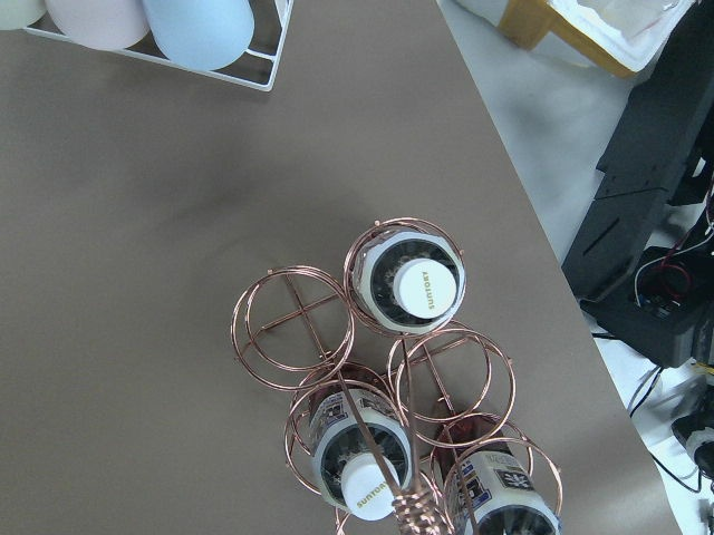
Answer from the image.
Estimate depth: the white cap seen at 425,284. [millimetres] That's 308 mm.
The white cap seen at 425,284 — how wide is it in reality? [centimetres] About 4 cm.
